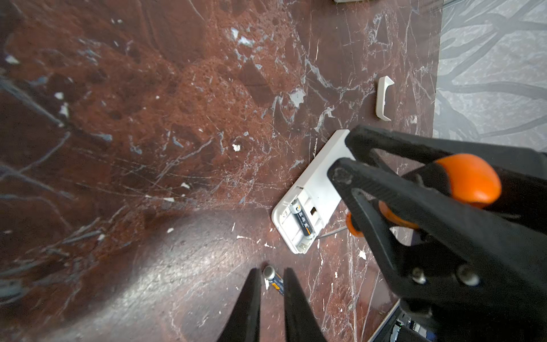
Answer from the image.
What depth would a depth sensor at the camera report for the spot at (284, 85)? A rough figure will do. Spell it out.
Answer: Seven inches
The spot at (107, 21) is it farther from camera than the spot at (183, 34)? Answer yes or no.
Answer: No
Along the viewing direction, how far away is the spot at (74, 61)? A rough figure will do. Spell it out.
Answer: Three inches
